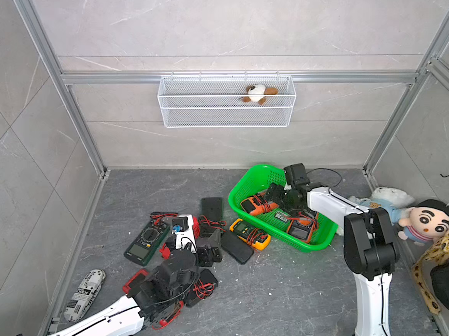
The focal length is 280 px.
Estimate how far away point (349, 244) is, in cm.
59.5
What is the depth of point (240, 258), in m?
0.927
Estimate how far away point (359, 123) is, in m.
1.097
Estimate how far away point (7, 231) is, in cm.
73.8
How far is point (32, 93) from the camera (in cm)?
82.9
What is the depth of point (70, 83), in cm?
94.4
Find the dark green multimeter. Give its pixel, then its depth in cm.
(140, 251), 95.5 cm
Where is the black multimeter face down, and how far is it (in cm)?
(239, 249), 94.5 cm
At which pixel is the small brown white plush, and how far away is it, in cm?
(258, 93), 88.1 cm
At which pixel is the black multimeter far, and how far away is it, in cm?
(211, 219), 101.9 cm
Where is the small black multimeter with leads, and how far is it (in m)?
(206, 283), 0.861 m
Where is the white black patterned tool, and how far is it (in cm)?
(92, 284), 86.6 cm
